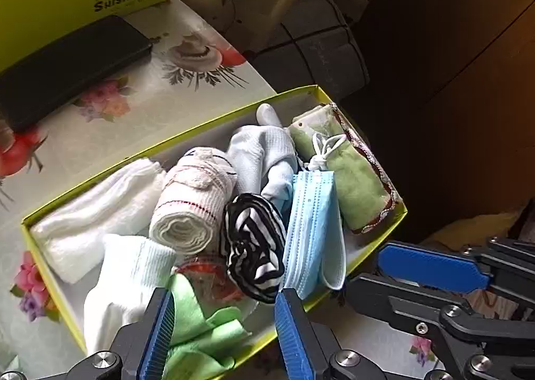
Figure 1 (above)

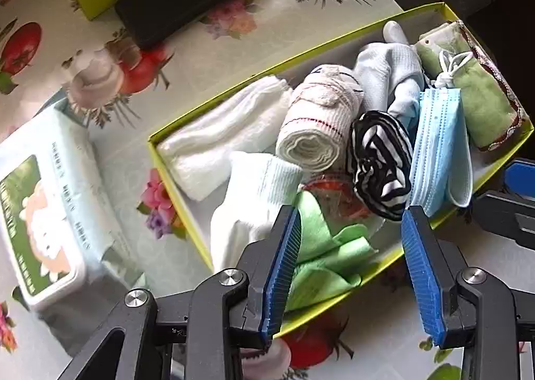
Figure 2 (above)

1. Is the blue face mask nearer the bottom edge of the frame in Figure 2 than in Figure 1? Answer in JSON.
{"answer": "no"}
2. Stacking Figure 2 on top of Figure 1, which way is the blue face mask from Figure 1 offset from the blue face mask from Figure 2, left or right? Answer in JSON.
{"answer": "left"}
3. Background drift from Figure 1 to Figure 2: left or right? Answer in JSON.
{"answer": "right"}
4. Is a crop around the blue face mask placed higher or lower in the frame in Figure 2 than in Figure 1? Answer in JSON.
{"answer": "higher"}
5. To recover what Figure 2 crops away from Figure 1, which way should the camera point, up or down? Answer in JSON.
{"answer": "up"}
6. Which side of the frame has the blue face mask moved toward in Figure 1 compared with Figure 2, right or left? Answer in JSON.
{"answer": "left"}
